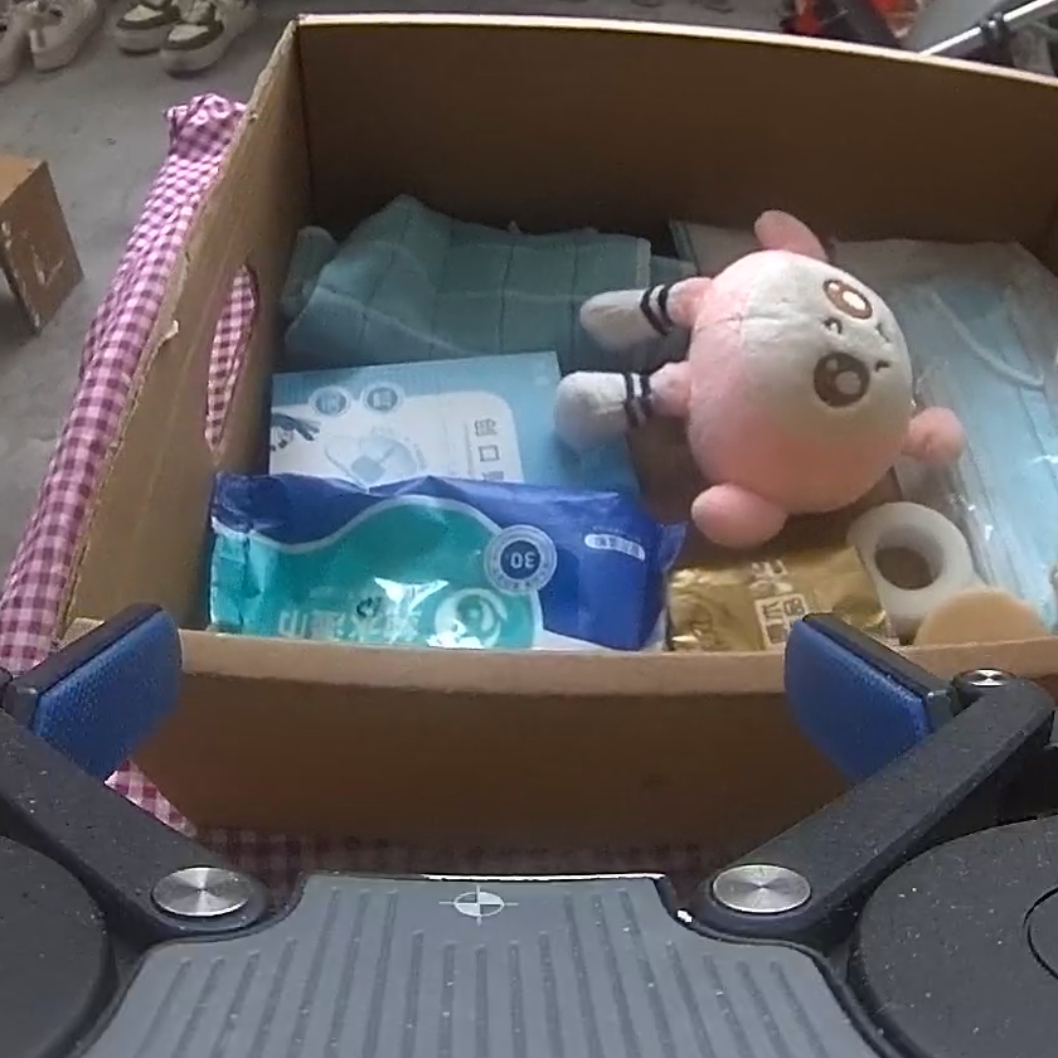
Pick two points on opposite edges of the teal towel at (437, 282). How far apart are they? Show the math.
Real size ≈ 13.8 cm
Endpoints: (294, 282), (649, 284)
Size in the image = √((649 − 294)² + (284 − 282)²) = 355 px
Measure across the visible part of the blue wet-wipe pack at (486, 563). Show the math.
Real size ≈ 13.6 cm
Endpoints: (213, 554), (666, 569)
Size in the image = √((666 − 213)² + (569 − 554)²) = 453 px
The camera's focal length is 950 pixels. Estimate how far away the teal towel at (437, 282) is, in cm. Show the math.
Depth = focal length × real size / size in the image = 950 × 13.8 / 355 = 36.9 cm
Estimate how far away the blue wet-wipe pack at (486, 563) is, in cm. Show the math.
Depth = focal length × real size / size in the image = 950 × 13.6 / 453 = 28.5 cm
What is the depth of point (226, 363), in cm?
30.8
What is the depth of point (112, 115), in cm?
140.9
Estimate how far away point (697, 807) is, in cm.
22.1
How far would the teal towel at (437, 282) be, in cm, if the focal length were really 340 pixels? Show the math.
Depth = focal length × real size / size in the image = 340 × 13.8 / 355 = 13.2 cm
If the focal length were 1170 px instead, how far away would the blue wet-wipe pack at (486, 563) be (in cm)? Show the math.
Depth = focal length × real size / size in the image = 1170 × 13.6 / 453 = 35.1 cm
